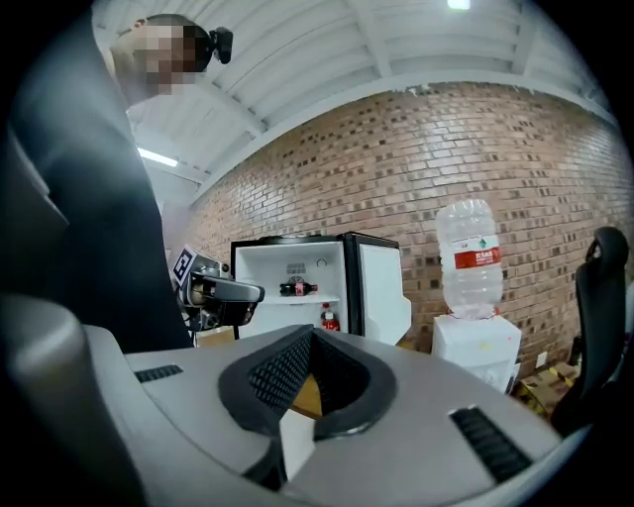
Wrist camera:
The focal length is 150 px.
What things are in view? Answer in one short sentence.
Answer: There is a person, an open small fridge with bottles inside, a large clear water jug on a white stand, a black chair, a brick wall and part of a robot or gripper.
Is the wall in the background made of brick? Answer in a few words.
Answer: Yes, it is brick.
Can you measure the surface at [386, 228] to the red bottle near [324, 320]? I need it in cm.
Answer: 58.6 centimetres
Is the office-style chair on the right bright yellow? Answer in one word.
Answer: No
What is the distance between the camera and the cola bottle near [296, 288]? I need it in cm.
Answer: 62.2 centimetres
